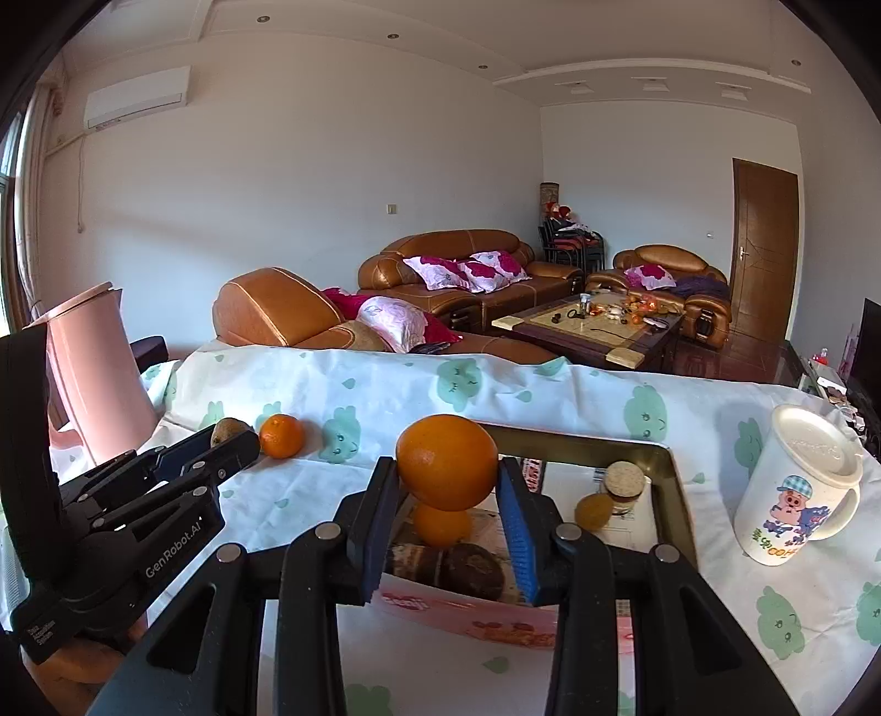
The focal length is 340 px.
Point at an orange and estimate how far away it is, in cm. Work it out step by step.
Pixel: (447, 458)
Edges: (447, 415), (447, 510)
Apparent size = 510 − 415 = 95 px
Actual size ≈ 3.4 cm
Distance from the camera = focal length × actual size / apparent size = 340 × 3.4 / 95 = 12.2 cm
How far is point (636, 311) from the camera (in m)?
1.756
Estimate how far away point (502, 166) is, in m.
3.415
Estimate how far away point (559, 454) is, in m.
0.260
